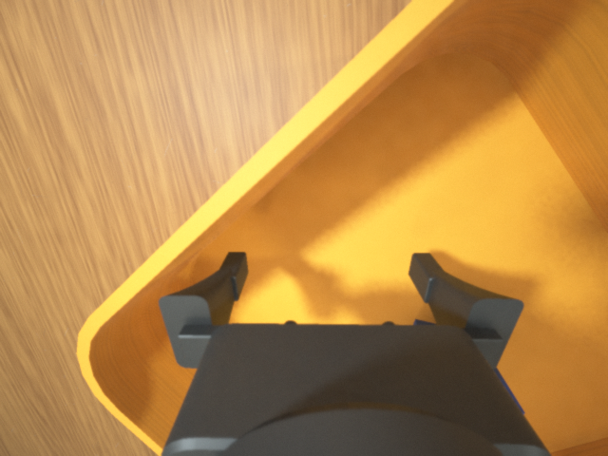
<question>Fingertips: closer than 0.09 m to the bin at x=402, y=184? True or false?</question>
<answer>true</answer>
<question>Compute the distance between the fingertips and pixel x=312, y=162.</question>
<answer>0.062 m away.</answer>
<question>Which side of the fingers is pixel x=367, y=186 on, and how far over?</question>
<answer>About 0.024 m to the right, I think.</answer>
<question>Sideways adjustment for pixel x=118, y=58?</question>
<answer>Maybe 0.131 m to the left.</answer>
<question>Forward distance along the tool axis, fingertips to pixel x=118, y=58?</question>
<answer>About 0.067 m, forward only.</answer>
